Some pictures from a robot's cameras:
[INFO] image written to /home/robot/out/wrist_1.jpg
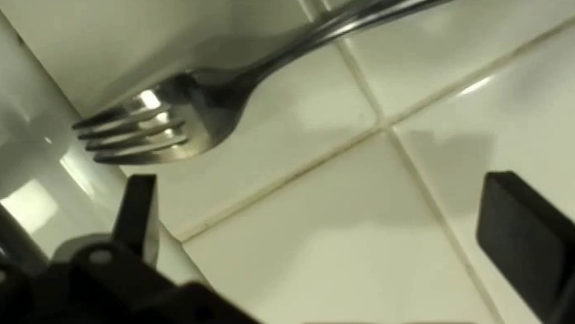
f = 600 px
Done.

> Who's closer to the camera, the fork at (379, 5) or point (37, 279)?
point (37, 279)
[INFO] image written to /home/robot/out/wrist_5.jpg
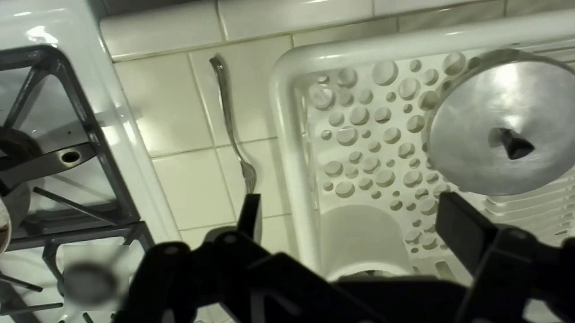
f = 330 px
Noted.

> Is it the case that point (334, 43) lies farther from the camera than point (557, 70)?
no
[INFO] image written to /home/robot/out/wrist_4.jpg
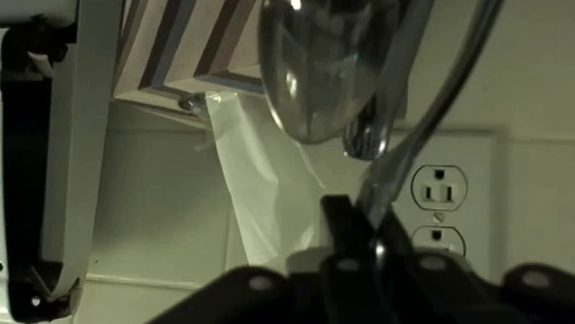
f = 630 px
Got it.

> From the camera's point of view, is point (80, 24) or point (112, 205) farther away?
point (112, 205)
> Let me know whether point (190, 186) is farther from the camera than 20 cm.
yes
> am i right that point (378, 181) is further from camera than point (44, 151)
no
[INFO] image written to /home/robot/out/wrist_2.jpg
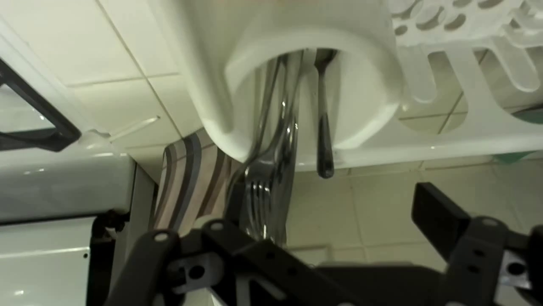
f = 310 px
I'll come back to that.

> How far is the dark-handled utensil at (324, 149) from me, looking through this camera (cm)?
about 23.3 cm
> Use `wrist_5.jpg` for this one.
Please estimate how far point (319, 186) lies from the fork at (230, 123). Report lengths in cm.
about 13.4 cm
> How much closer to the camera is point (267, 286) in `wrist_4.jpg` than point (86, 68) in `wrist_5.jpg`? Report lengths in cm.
23.8 cm
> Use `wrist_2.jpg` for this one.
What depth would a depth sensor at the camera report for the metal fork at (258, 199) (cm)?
about 22.9 cm
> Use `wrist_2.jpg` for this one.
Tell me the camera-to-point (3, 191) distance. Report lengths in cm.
about 50.1 cm
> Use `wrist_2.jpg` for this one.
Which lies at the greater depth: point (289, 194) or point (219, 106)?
point (289, 194)
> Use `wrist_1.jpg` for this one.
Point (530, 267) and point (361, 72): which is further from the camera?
point (361, 72)
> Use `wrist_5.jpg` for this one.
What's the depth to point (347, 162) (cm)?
about 40.1 cm
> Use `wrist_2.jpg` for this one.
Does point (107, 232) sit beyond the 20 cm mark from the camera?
yes
